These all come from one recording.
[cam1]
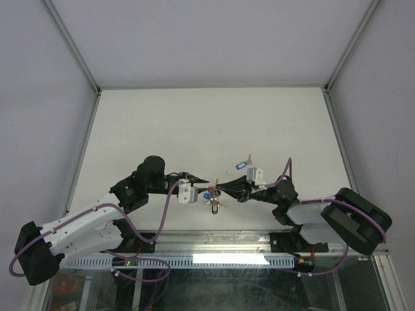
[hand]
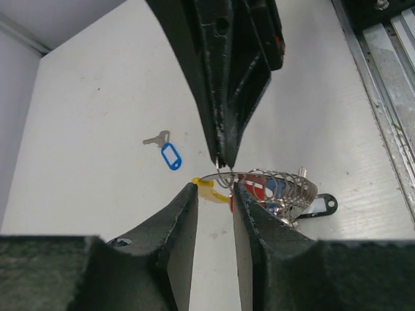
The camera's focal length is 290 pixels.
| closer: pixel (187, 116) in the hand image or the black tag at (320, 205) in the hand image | black tag at (320, 205) in the hand image |
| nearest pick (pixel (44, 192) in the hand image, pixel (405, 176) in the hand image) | pixel (405, 176) in the hand image |
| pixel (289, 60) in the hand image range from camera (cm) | 37.0 |
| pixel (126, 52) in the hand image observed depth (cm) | 57.6 |
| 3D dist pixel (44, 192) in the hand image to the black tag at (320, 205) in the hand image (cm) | 50.8 |
